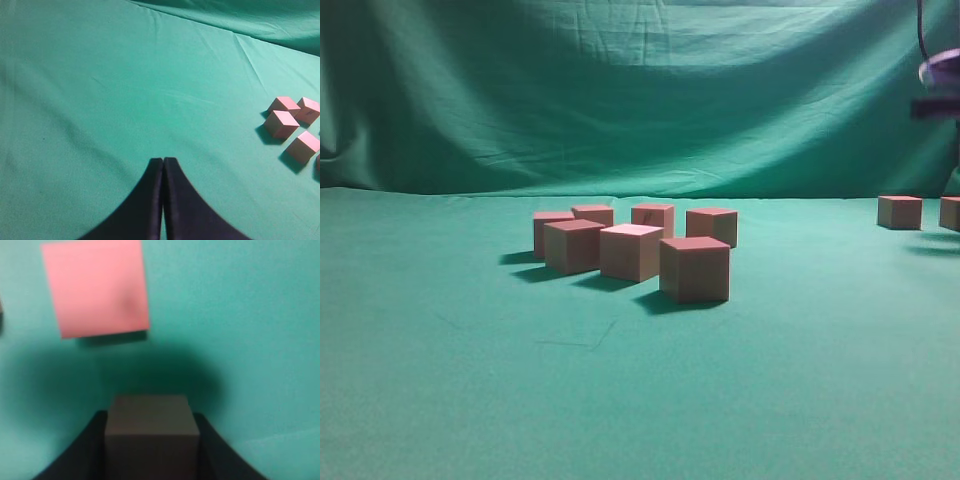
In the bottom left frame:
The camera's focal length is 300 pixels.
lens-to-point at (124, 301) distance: 4.0 in.
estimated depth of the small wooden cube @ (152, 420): 4.2 in.
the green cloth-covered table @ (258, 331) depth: 5.6 in.
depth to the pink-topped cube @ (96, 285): 3.9 in.
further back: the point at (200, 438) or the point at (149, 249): The point at (149, 249).
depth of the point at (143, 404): 4.7 in.
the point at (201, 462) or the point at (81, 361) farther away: The point at (81, 361).
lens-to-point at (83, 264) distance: 3.8 in.
